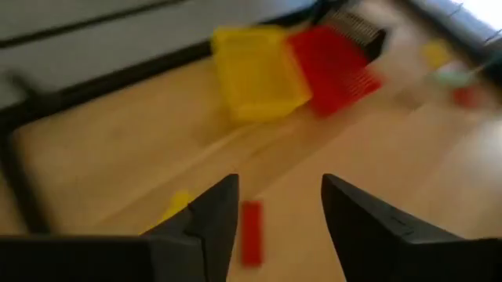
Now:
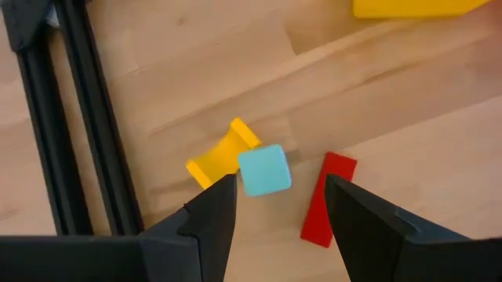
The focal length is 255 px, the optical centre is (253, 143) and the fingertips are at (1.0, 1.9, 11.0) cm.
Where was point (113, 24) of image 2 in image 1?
[37, 146]
